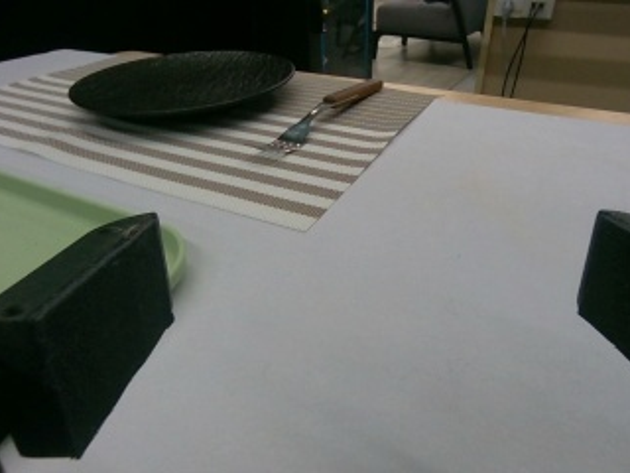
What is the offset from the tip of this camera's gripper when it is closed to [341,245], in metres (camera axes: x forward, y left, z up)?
(0.115, 0.002, 0.002)

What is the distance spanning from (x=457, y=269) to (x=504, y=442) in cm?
8.8

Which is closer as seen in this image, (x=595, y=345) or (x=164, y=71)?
(x=595, y=345)

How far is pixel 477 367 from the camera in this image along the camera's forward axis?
0.158 meters

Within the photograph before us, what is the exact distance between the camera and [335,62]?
69.88 inches

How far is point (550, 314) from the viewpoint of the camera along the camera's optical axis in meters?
0.176

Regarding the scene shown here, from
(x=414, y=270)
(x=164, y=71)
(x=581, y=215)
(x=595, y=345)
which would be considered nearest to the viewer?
(x=595, y=345)

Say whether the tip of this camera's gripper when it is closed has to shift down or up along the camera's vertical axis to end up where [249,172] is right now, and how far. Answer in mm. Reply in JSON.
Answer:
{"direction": "up", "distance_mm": 51}

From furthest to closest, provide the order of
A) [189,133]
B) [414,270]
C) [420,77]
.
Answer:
1. [420,77]
2. [189,133]
3. [414,270]

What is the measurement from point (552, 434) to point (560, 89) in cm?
148.9

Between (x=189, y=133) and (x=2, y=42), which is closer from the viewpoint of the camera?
(x=189, y=133)

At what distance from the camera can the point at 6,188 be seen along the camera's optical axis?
0.283 m

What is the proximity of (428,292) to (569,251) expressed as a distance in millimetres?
81

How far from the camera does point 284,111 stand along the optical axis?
399 millimetres

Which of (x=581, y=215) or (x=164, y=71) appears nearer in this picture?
(x=581, y=215)

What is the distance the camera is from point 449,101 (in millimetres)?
403

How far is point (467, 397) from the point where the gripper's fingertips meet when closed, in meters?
0.073

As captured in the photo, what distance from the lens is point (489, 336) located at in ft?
0.557

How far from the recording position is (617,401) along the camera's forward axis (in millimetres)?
141

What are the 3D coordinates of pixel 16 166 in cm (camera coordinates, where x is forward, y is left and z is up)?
(32.6, 21.7, 5.1)

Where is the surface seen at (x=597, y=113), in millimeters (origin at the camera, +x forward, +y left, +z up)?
(414, -288, 125)

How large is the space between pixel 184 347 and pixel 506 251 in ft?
0.524

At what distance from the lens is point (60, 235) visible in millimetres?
242

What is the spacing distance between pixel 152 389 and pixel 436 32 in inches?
133.57

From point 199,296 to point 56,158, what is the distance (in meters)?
0.213

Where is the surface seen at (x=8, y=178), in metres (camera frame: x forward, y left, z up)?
(0.283, 0.193, 0.037)

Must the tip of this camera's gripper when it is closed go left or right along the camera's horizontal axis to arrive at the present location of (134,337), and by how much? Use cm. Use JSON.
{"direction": "left", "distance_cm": 4.9}
